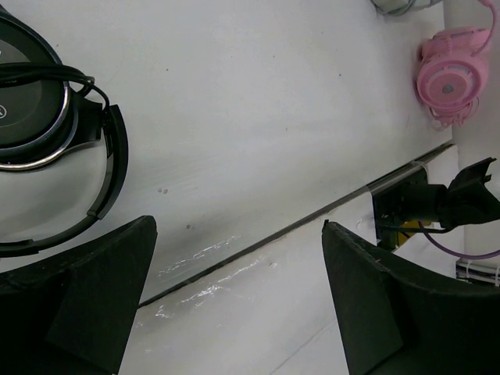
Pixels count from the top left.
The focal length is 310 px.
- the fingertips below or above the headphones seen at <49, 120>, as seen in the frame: below
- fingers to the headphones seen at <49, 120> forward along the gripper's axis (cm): 4.4
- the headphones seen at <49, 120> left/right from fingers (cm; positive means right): -9.7
